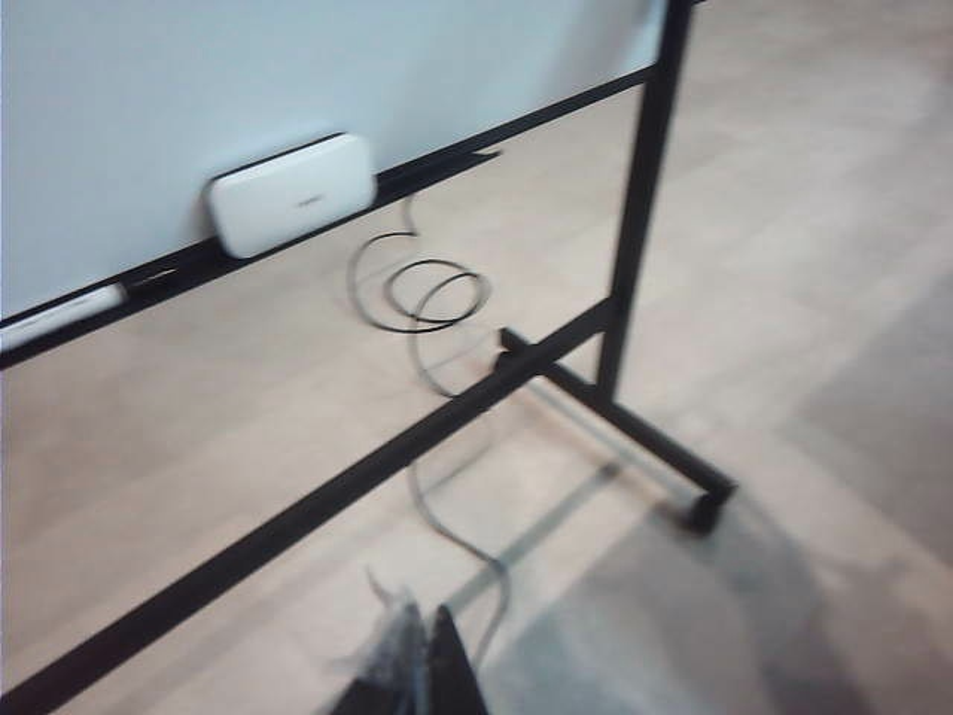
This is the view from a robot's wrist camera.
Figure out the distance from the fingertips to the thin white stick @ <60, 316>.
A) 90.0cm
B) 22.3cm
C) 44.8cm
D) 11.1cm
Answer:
C
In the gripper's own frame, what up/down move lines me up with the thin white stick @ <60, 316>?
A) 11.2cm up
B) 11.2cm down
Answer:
B
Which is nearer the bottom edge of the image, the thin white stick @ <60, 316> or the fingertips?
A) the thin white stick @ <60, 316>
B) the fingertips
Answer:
B
